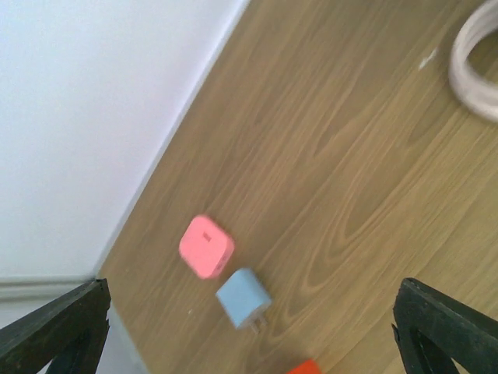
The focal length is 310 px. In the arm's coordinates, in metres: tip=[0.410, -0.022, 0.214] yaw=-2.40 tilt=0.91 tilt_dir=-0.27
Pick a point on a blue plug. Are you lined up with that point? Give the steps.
Blue plug: pixel (243, 298)
Spot straight below the gripper: (386, 286)
Offset right in the image ≈ -0.128 m
Offset up in the image ≈ -0.011 m
Image right, in the arm's axes = (cos(yaw), sin(yaw)) = (cos(-2.40), sin(-2.40)) = (-0.737, -0.675)
Image up, in the arm's axes = (-sin(yaw), cos(yaw)) = (0.675, -0.737)
Move = offset right · image right + offset up · image up = -0.128 · (-0.737, -0.675) + (-0.011) · (0.675, -0.737) = (0.087, 0.095) m
Goal = tip + move = (0.410, -0.022) + (0.087, 0.095) = (0.497, 0.073) m
Length of the move = √(0.087² + 0.095²) = 0.129 m
Lined up (within 0.02 m)? 0.129 ≥ 0.02, so no
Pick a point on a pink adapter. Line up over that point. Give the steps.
Pink adapter: pixel (206, 246)
Spot straight below the gripper: (386, 286)
Offset right in the image ≈ -0.185 m
Offset up in the image ≈ 0.045 m
Image right, in the arm's axes = (cos(yaw), sin(yaw)) = (cos(-2.40), sin(-2.40)) = (-0.737, -0.675)
Image up, in the arm's axes = (-sin(yaw), cos(yaw)) = (0.675, -0.737)
Move = offset right · image right + offset up · image up = -0.185 · (-0.737, -0.675) + 0.045 · (0.675, -0.737) = (0.167, 0.092) m
Goal = tip + move = (0.410, -0.022) + (0.167, 0.092) = (0.577, 0.070) m
Length of the move = √(0.167² + 0.092²) = 0.191 m
Lined up before moving (within 0.02 m)? 0.191 ≥ 0.02, so no
